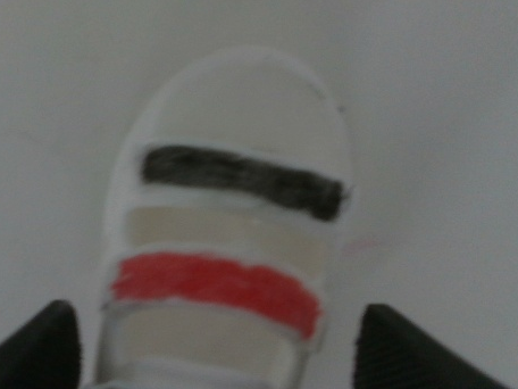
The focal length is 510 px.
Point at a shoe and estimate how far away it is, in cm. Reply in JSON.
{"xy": [224, 226], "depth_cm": 11.2}
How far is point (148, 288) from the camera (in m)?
0.108
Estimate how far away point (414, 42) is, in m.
0.142
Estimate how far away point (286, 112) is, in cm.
12.3
